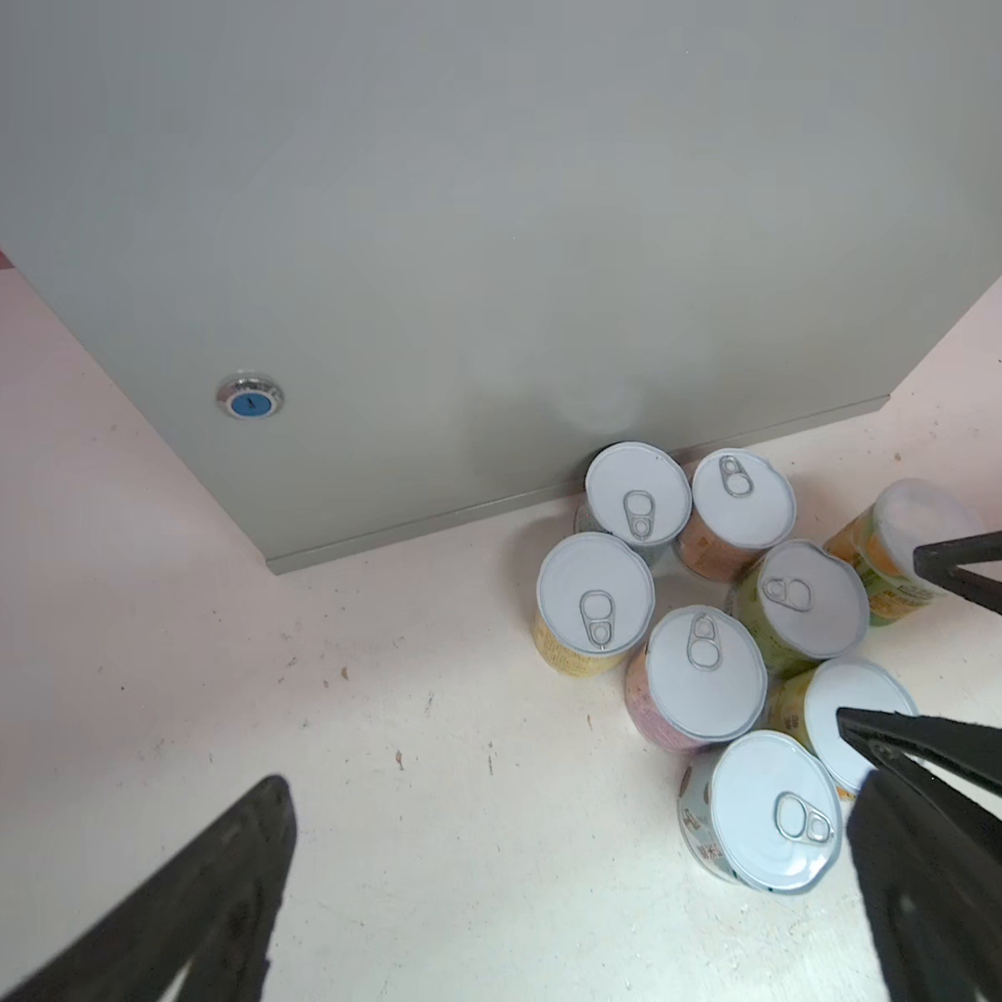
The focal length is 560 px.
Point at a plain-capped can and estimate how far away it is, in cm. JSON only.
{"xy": [592, 593], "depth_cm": 35.1}
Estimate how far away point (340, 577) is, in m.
0.40
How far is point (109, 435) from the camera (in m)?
0.42
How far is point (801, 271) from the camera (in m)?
0.32
